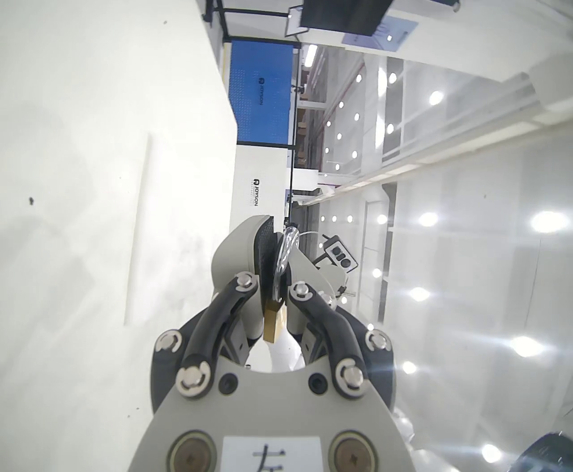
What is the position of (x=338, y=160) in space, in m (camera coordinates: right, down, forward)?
(2.461, -3.162, 8.795)

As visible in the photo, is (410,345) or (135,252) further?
(410,345)

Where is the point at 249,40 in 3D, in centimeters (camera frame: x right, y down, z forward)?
(-40.5, -267.4, 277.8)

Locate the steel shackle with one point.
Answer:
[285,250]

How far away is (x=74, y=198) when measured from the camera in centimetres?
13.1

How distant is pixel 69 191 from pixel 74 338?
102 millimetres

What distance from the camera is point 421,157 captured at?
5.86 meters

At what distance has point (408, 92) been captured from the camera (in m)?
5.72

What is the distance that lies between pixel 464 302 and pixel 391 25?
669.1 cm

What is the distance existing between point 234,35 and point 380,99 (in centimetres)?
577.4

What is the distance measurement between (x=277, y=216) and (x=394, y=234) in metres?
6.34

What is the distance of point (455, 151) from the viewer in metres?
5.09

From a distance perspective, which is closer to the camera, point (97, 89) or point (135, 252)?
point (97, 89)

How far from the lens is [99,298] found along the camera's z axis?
0.16 m

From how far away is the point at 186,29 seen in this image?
0.26 metres

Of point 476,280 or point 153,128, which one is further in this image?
point 476,280

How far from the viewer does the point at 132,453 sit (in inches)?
8.85

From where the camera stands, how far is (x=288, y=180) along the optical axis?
324.2 centimetres
